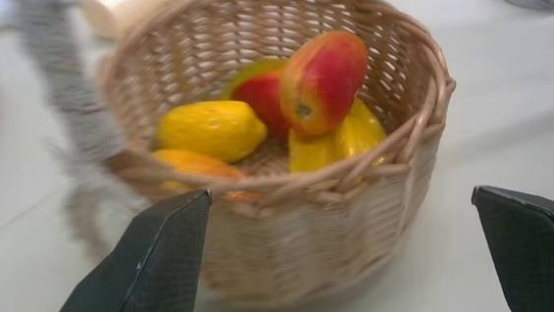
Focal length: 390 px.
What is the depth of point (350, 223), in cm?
16.5
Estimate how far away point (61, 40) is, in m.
0.116
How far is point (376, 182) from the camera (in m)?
0.153
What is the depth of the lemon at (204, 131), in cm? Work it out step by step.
True size: about 7.2 cm
Edge pixels: (158, 131), (266, 131)
Size in the image = 266 - 158 = 108 px
Distance from the camera = focal length * true size / size in the image = 390 * 7.2 / 108 = 26.0 cm
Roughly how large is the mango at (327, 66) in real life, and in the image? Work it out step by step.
True size: about 6.8 cm
Edge pixels: (296, 129), (345, 32)
Size in the image = sqrt((345 - 296)^2 + (129 - 32)^2) = 109 px
